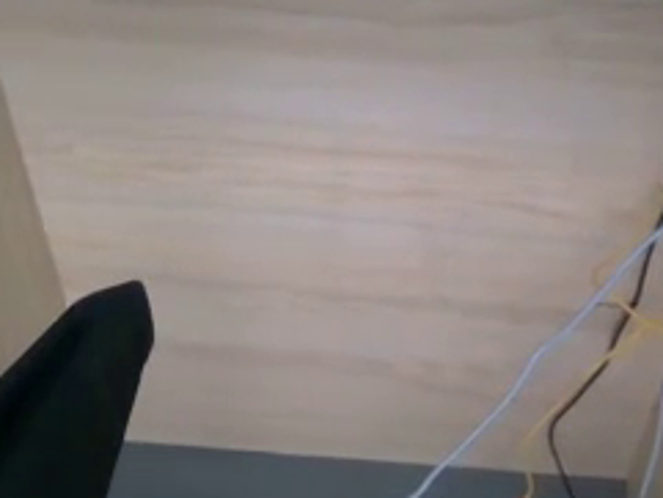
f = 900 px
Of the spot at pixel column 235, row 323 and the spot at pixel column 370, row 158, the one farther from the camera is the spot at pixel column 235, row 323.
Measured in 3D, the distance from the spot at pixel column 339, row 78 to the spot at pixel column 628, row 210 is 33.0 cm.
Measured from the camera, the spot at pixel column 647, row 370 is 111.9 cm away.
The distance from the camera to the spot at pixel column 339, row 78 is 93.9 cm.
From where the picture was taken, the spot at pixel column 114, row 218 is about 108.9 cm away.
